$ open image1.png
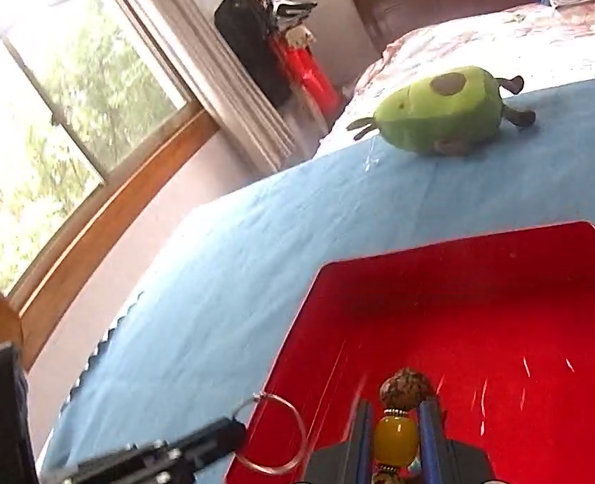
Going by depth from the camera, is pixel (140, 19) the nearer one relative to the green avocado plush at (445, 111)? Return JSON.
{"value": false}
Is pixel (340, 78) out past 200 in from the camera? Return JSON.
{"value": false}
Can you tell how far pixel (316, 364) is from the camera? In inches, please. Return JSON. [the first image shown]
{"value_in": 15.0}
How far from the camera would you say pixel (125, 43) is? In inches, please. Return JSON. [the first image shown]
{"value_in": 77.1}
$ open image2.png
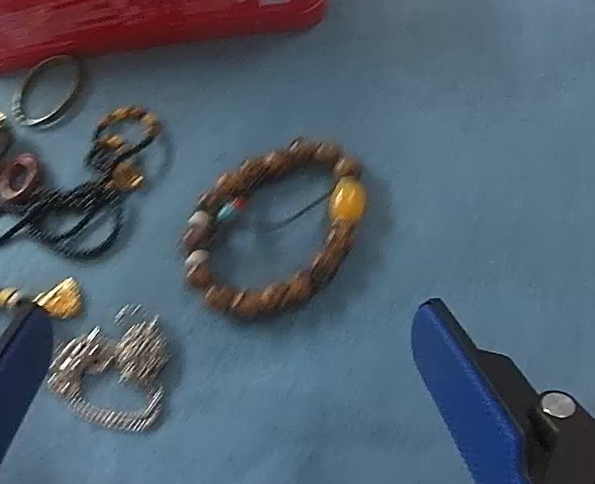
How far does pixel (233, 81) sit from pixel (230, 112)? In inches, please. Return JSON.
{"value_in": 0.8}
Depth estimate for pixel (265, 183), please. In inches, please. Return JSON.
{"value_in": 8.4}
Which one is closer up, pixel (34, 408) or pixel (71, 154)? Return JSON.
{"value": "pixel (34, 408)"}
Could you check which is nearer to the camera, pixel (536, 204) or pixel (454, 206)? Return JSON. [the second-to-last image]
{"value": "pixel (536, 204)"}
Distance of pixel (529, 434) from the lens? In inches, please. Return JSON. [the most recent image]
{"value_in": 3.0}
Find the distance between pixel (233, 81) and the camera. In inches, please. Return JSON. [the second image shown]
{"value_in": 9.3}
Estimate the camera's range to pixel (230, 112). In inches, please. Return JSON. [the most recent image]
{"value_in": 9.0}
